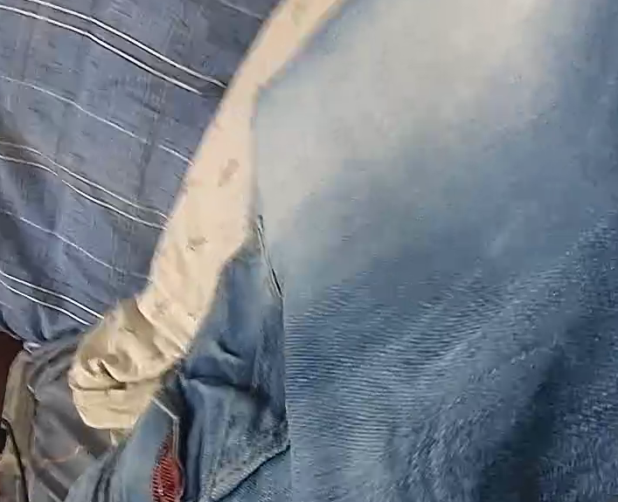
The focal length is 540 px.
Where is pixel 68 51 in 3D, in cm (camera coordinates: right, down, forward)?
(-22.2, -20.4, 45.3)

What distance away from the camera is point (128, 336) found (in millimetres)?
457

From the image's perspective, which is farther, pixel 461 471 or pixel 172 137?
pixel 172 137

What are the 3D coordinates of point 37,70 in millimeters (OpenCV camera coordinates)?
(-263, -197, 468)

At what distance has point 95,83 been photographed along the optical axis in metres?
0.469

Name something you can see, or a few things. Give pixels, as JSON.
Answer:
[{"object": "jeans", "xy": [605, 189]}, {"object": "red zipper", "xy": [167, 477]}]

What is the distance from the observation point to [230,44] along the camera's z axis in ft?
1.373

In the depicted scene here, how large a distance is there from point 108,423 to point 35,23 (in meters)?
0.394

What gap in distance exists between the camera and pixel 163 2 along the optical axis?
415 mm

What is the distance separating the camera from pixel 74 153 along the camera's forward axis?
0.512 m

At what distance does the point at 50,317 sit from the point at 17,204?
0.516ft

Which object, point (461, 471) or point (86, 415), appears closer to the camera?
point (461, 471)

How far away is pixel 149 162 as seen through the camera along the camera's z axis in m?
0.499

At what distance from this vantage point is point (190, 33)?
0.425 meters

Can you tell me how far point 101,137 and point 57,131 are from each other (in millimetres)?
55

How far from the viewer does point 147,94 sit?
1.524 ft

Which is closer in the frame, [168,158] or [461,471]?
[461,471]

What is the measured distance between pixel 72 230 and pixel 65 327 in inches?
5.63
